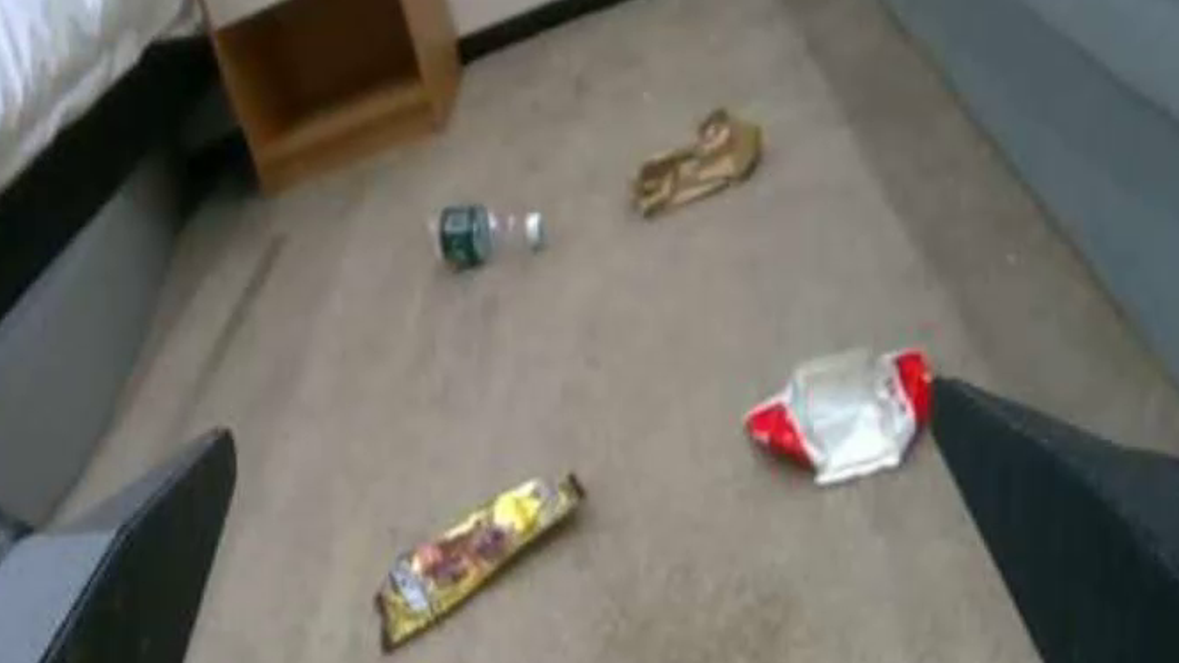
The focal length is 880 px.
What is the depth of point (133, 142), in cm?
155.3
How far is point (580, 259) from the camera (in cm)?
117.6
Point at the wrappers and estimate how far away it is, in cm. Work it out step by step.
Pixel: (476, 561)
Edge pixels: (453, 526), (491, 580)
Size in pixels = sqrt((491 - 453)^2 + (580 - 526)^2) = 66 px
Physical size ≈ 6.3 cm
Depth = focal length * physical size / size in pixels = 880 * 6.3 / 66 = 84.0 cm
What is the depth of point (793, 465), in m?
0.766
